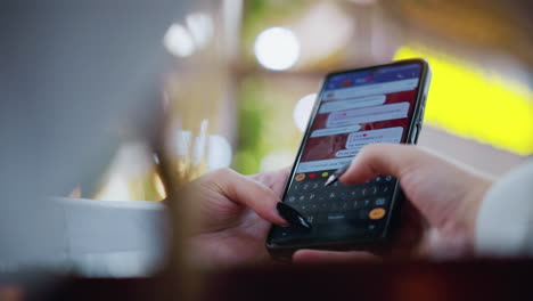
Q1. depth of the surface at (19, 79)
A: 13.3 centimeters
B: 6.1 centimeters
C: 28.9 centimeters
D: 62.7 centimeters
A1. D

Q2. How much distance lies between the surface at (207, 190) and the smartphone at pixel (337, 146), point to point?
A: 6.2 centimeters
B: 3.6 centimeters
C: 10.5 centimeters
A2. C

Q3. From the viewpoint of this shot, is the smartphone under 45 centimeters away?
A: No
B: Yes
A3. A

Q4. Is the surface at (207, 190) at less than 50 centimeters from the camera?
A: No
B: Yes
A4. A

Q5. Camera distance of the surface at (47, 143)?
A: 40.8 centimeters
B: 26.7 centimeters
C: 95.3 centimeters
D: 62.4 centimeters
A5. D

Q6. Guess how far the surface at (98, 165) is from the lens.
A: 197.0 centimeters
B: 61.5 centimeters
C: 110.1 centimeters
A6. B

